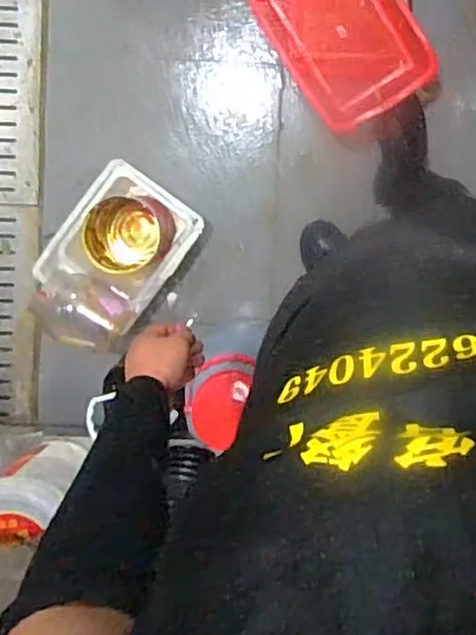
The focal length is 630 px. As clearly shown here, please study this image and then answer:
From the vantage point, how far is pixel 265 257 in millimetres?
1492

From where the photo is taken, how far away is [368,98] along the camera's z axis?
123.4cm

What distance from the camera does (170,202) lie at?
138.2cm

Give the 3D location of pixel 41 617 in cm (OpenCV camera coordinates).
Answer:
(-11.3, 17.1, 44.9)

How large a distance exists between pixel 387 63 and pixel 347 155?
0.228m

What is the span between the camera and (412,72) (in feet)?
3.919

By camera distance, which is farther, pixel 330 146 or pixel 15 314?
pixel 15 314

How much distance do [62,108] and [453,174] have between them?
958 mm

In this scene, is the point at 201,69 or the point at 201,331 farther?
the point at 201,331

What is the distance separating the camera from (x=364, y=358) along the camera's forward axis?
37.4cm

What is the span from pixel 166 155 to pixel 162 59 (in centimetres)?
22.3

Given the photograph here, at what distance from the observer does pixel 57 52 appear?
4.719 feet

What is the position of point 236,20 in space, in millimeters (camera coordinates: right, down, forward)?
(-11, -667, 1341)

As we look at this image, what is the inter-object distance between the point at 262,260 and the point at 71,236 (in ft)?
1.382

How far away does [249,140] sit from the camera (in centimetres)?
141.7

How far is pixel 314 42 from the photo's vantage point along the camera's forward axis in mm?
1263

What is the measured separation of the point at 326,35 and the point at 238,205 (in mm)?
437

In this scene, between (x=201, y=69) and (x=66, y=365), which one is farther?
(x=66, y=365)

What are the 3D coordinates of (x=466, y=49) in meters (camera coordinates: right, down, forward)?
(0.551, -0.641, 1.384)

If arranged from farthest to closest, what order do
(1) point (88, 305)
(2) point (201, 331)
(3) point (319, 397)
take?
1. (2) point (201, 331)
2. (1) point (88, 305)
3. (3) point (319, 397)

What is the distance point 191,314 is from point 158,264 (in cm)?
17.2

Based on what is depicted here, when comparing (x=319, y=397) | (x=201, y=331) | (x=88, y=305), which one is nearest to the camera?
(x=319, y=397)

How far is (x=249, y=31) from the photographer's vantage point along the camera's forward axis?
133.9cm
